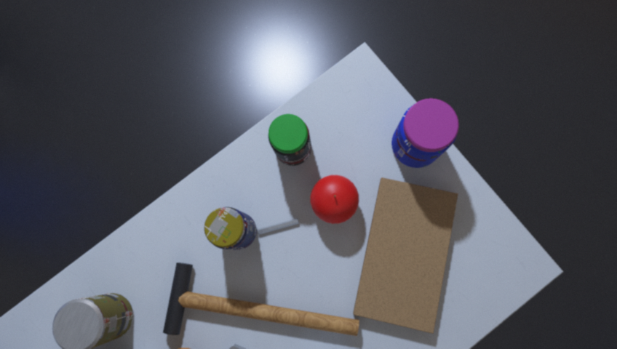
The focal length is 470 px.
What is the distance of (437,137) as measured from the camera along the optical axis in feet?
2.170

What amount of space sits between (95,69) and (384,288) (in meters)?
1.279

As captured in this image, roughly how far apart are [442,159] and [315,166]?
0.701ft

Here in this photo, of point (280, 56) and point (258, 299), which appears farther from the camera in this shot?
point (280, 56)

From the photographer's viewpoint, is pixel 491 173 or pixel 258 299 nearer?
pixel 258 299

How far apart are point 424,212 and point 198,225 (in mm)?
373

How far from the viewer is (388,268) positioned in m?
0.738

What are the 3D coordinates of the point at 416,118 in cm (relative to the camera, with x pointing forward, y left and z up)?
(66.7, -15.4, 8.0)

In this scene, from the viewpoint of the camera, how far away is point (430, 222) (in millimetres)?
747

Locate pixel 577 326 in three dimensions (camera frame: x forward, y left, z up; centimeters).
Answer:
(135.4, -77.7, -43.9)

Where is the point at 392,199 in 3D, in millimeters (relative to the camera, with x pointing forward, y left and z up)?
(755, -136, -40)

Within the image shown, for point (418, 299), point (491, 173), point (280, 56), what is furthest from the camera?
point (280, 56)

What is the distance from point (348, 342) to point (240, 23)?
115.9 centimetres

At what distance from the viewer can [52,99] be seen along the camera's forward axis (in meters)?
1.545

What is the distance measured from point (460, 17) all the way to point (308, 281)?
1141 millimetres

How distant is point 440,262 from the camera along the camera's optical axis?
0.735 metres

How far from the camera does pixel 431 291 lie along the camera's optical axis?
72.9cm

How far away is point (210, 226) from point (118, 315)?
0.682 feet

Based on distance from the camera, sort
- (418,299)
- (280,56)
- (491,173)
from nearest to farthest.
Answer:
(418,299), (491,173), (280,56)

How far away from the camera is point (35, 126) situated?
1.532 m

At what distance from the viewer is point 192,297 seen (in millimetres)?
742

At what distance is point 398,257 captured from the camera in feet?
2.427
